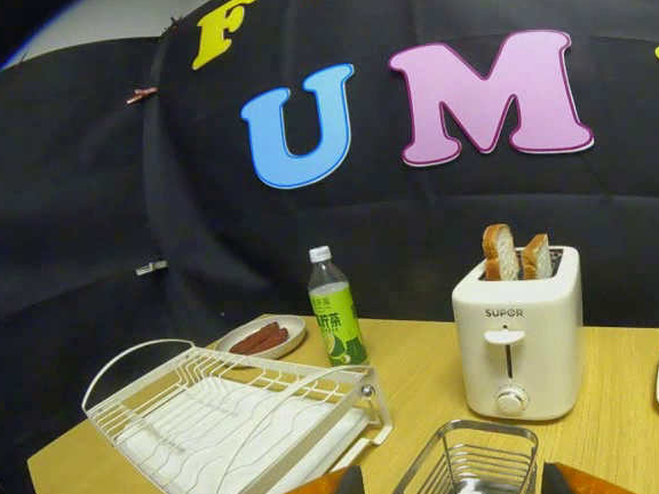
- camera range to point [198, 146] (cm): 107.7
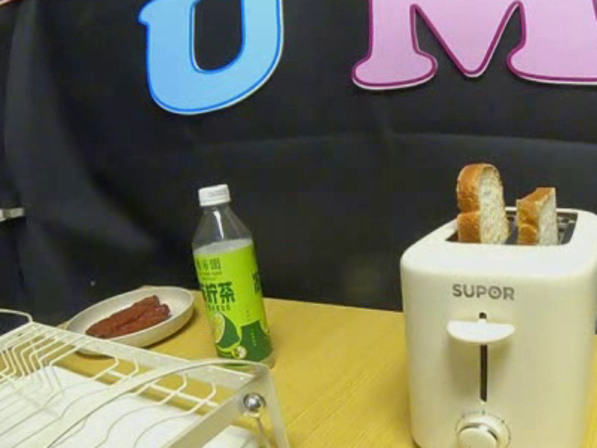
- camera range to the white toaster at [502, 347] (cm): 24.3
